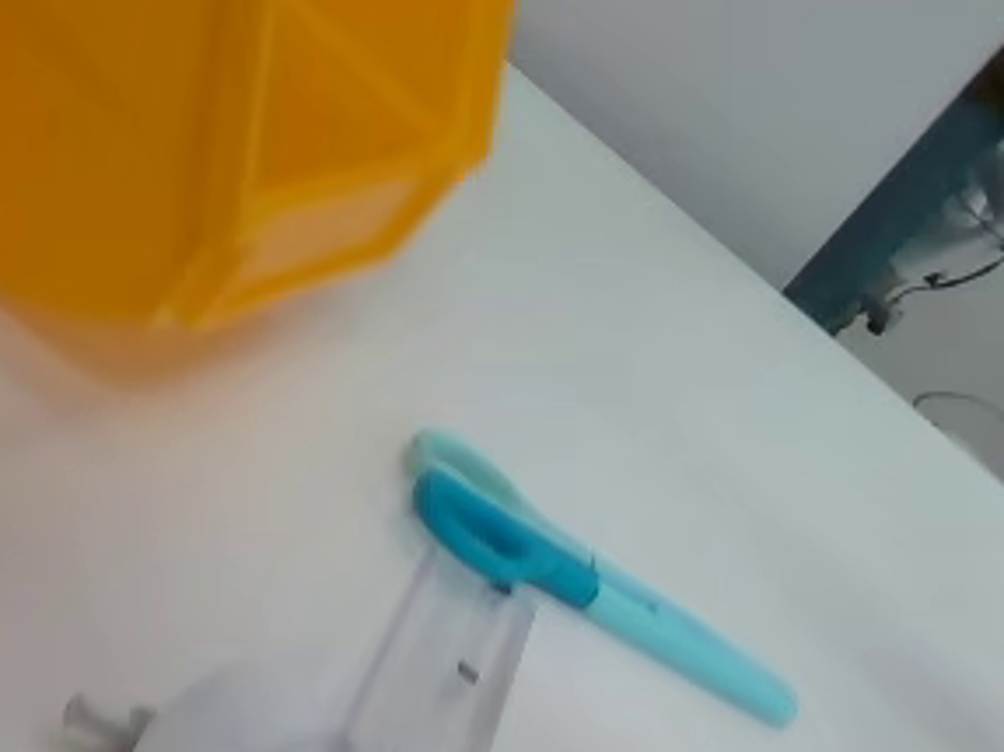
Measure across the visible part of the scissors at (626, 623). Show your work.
True span ~ 10.8 cm
Endpoints: (406, 459), (745, 713)
Span in pixels = sqrt((745 - 406)**2 + (713 - 459)**2) = 424 px
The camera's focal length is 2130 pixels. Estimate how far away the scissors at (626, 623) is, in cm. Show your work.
Depth = focal length * true span / span in pixels = 2130 * 10.8 / 424 = 54.3 cm
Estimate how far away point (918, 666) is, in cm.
63.2
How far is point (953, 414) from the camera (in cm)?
233.4
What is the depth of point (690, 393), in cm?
68.7
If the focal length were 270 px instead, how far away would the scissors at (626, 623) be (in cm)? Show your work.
Depth = focal length * true span / span in pixels = 270 * 10.8 / 424 = 6.9 cm
